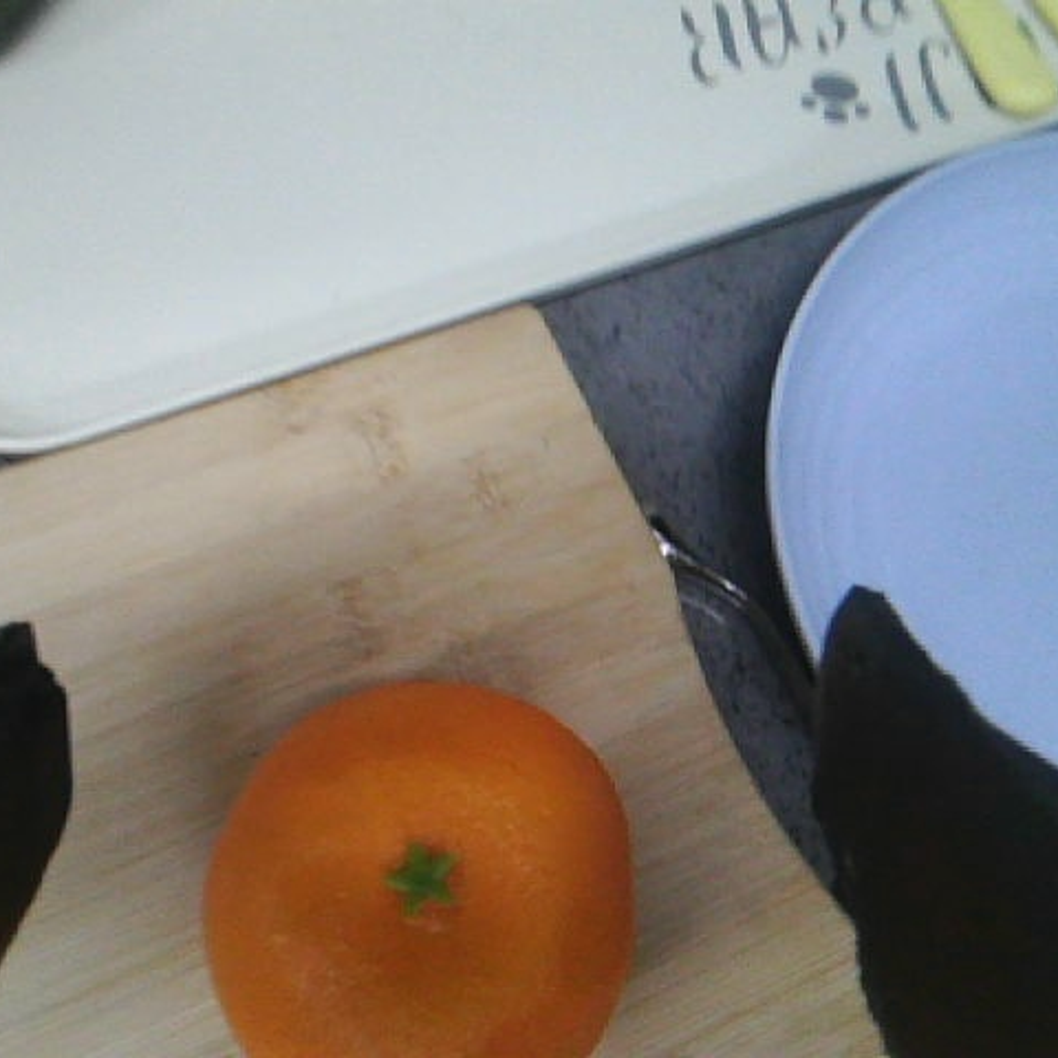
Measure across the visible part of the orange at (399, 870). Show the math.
Physical size ~ 6.9 cm
Edge pixels: (210, 870), (629, 870)
Size in pixels = 629 - 210 = 419 px
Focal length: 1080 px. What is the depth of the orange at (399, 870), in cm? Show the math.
Depth = focal length * physical size / size in pixels = 1080 * 6.9 / 419 = 17.8 cm
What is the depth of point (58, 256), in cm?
27.6
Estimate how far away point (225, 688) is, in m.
0.228
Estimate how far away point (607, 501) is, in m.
0.251
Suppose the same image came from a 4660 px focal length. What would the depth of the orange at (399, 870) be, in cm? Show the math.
Depth = focal length * physical size / size in pixels = 4660 * 6.9 / 419 = 76.7 cm
